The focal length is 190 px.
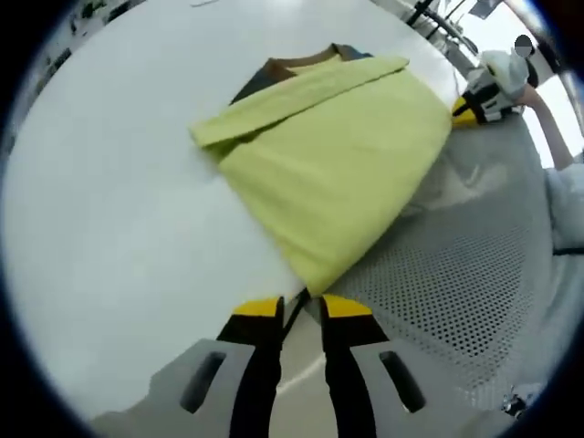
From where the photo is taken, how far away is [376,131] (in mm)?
182

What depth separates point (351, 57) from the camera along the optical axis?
0.687 feet

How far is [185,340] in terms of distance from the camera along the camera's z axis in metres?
0.115

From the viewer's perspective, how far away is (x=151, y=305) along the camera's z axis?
0.372 ft

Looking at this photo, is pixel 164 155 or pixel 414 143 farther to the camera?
pixel 414 143

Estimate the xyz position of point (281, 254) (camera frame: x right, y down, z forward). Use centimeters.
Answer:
(-1.4, 3.0, 14.5)

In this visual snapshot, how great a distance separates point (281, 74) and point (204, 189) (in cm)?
15.0

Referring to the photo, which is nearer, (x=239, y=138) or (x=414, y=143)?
(x=239, y=138)

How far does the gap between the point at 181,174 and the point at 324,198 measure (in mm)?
122

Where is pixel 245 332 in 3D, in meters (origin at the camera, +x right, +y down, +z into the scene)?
(-0.024, 0.052, 0.071)

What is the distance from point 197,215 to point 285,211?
0.229 feet

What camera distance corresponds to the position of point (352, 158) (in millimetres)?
167

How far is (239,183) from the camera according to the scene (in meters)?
0.145

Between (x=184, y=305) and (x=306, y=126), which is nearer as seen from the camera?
(x=184, y=305)

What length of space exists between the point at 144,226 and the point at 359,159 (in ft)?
0.660

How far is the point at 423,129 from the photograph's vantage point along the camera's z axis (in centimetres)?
20.6

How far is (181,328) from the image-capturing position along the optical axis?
0.117 meters

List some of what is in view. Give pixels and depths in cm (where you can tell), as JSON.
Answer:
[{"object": "white table", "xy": [119, 210]}, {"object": "brown collar", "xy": [297, 64], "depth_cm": 18.5}, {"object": "grey perforated mat", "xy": [456, 274]}, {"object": "yellow-green garment", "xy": [338, 173], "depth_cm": 16.0}]
